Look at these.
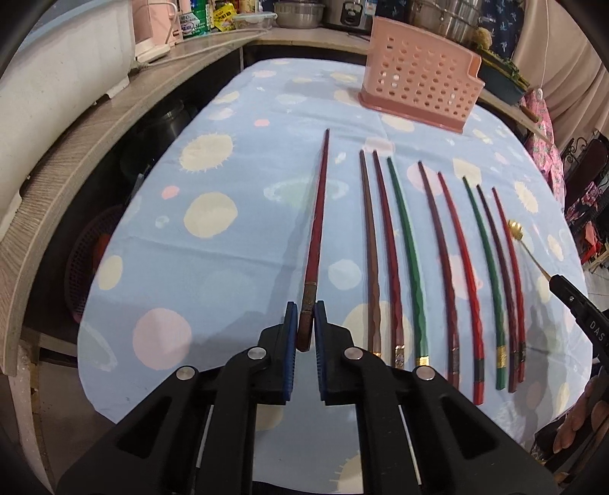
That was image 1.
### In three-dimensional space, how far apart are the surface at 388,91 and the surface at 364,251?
0.255 m.

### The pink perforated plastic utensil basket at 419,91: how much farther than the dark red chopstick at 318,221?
0.076 m.

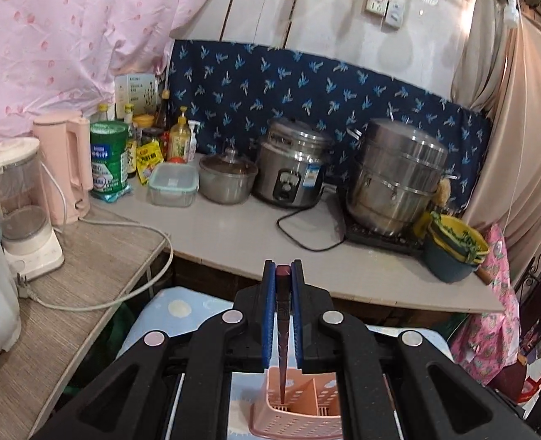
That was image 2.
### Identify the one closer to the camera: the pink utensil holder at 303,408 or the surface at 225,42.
The pink utensil holder at 303,408.

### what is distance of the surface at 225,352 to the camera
0.067 m.

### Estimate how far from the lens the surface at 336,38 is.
0.853 m.

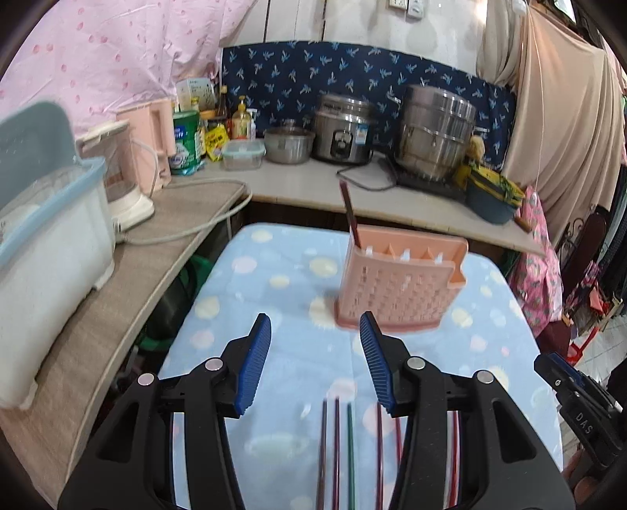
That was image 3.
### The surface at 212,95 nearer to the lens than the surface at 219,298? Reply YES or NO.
NO.

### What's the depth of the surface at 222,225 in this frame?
0.651 m.

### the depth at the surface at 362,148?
0.821 m.

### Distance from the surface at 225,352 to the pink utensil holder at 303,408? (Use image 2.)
0.308 m.

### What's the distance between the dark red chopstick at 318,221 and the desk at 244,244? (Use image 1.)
0.060 m.

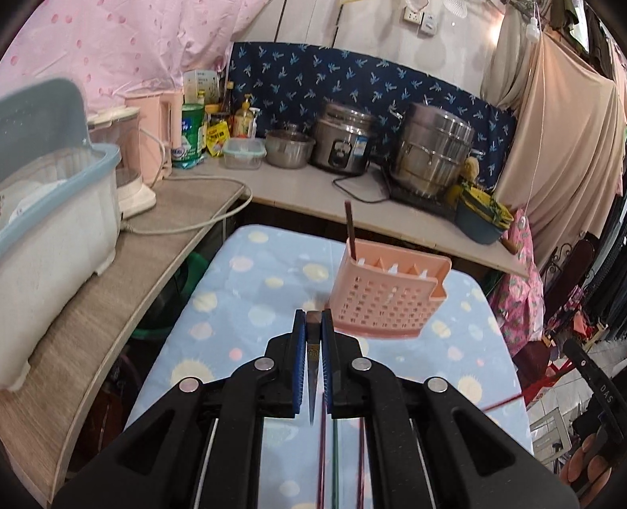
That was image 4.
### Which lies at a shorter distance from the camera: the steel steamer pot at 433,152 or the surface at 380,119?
The steel steamer pot at 433,152.

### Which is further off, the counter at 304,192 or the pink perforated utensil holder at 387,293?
The counter.

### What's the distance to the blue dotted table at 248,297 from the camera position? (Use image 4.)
0.422 m.

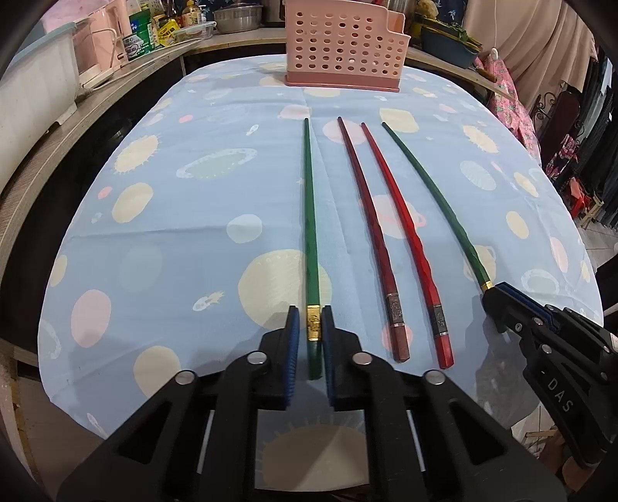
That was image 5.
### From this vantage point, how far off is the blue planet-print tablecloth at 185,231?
0.154 m.

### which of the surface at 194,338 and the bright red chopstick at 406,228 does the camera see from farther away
The bright red chopstick at 406,228.

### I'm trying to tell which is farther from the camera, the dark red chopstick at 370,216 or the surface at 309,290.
The dark red chopstick at 370,216.

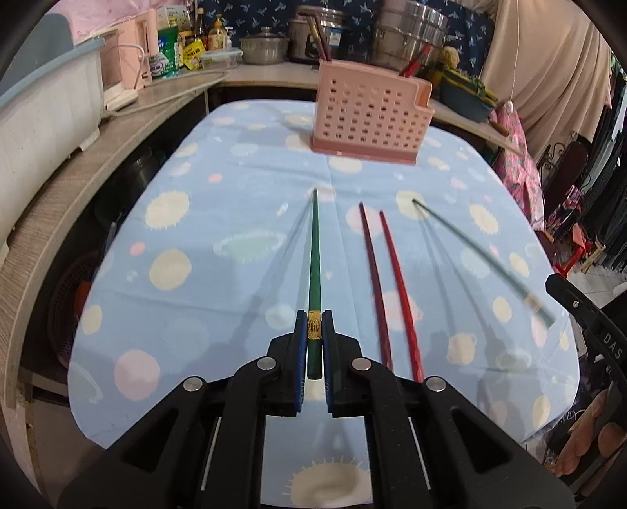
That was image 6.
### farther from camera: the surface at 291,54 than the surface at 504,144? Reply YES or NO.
YES.

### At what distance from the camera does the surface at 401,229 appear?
0.275 m.

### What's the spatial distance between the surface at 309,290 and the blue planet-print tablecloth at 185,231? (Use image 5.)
0.098 m.

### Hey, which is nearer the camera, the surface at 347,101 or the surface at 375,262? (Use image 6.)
The surface at 375,262.

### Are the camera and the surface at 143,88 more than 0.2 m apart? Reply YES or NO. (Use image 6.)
YES.

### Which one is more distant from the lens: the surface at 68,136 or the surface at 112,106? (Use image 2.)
The surface at 112,106.

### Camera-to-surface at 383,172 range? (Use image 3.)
0.862 m.

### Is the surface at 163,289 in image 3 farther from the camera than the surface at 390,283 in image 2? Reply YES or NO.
NO.

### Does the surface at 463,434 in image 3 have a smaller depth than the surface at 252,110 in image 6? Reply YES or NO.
YES.

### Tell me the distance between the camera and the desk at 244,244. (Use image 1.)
0.174 m.

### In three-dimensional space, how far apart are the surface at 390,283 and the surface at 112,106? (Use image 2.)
1.074 m.

